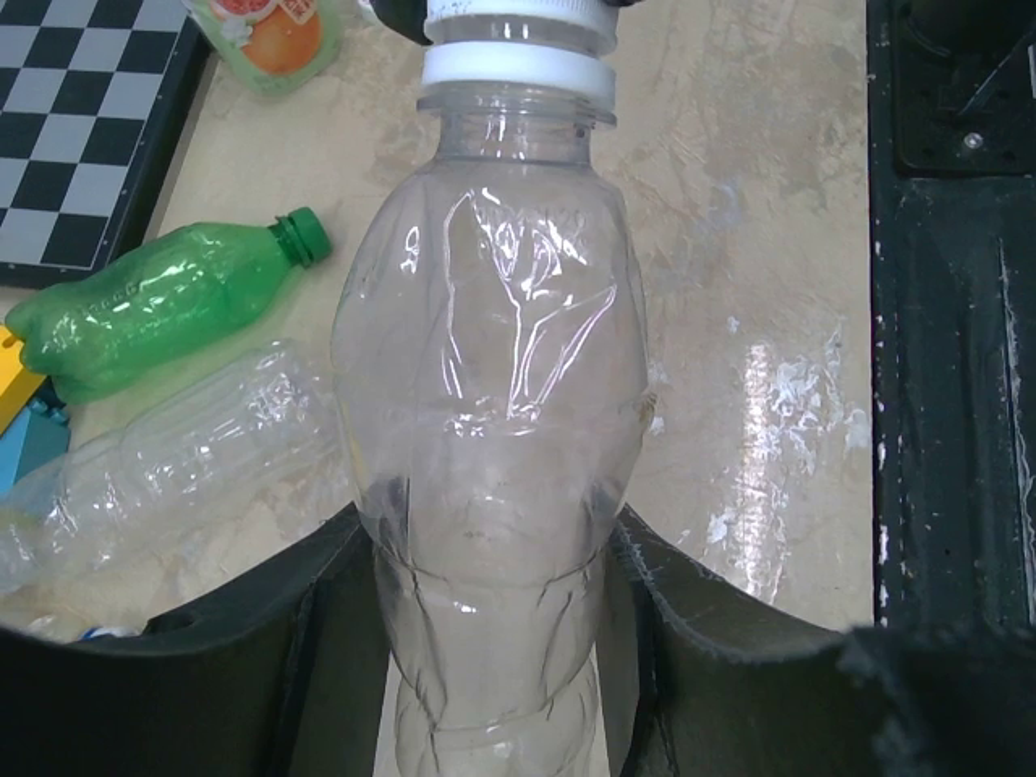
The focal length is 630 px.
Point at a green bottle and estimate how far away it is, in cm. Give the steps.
Location: (196, 284)
Edges: (150, 243), (197, 348)
Span in pixels = √((197 - 150)² + (348 - 243)²) = 115 px
True span ≈ 5.9 cm
Depth = focal length · true span / span in pixels = 630 · 5.9 / 115 = 32.3 cm
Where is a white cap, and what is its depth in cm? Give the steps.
Location: (470, 60)
Edges: (424, 59), (614, 84)
Span in pixels = √((614 - 424)² + (84 - 59)²) = 192 px
True span ≈ 2.9 cm
Depth = focal length · true span / span in pixels = 630 · 2.9 / 192 = 9.5 cm
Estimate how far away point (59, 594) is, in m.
0.33
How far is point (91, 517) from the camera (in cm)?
29.2
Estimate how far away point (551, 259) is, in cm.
9.0
